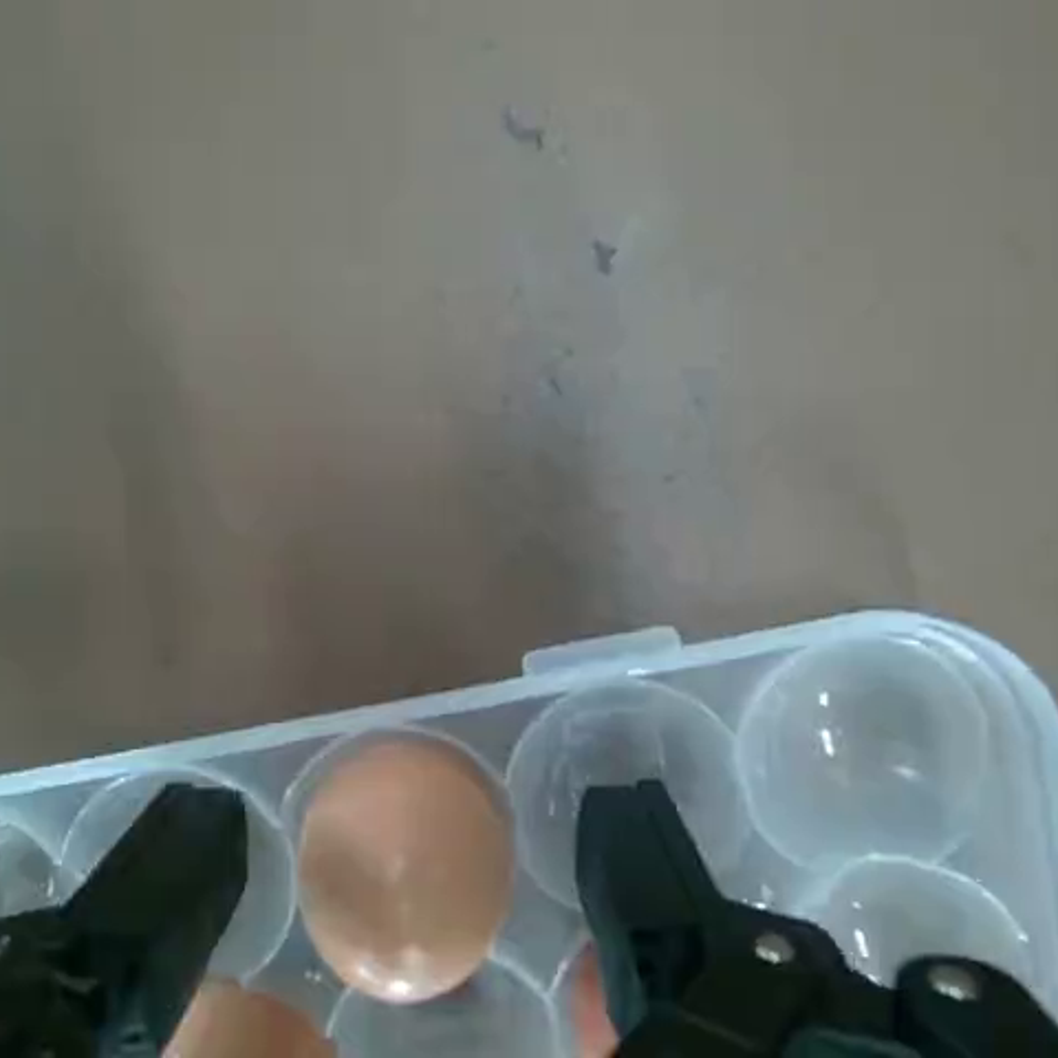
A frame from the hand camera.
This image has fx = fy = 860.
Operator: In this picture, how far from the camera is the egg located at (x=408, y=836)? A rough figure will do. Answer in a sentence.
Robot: Measured from the camera, the egg located at (x=408, y=836) is 16 centimeters away.
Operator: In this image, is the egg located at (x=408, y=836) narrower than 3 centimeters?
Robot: no
